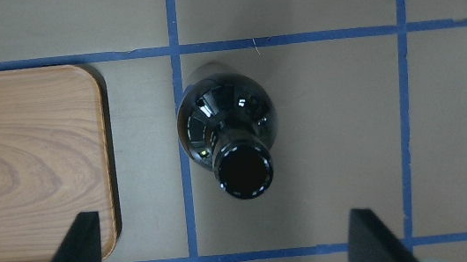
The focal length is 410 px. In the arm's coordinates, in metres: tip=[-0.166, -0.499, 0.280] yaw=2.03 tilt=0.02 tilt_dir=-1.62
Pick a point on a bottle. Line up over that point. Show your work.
Bottle: pixel (226, 112)
Where the gripper would land: (217, 184)
Error right in the image ≈ 0.010 m
Error up in the image ≈ 0.020 m
Image right, in the arm's axes = (cos(yaw), sin(yaw)) = (cos(2.03), sin(2.03)) = (-0.443, 0.896)
Image up, in the arm's axes = (-sin(yaw), cos(yaw)) = (-0.896, -0.443)
Move = error right × image right + error up × image up = 0.010 × (-0.443, 0.896) + 0.020 × (-0.896, -0.443) = (-0.022, 0.000) m
New position = tip + move = (-0.166, -0.499) + (-0.022, 0.000) = (-0.188, -0.499) m
Length of the move = √((-0.022)² + 0.000²) = 0.022 m
Lined up before the move (within 0.02 m)? 0.022 ≥ 0.02, so no
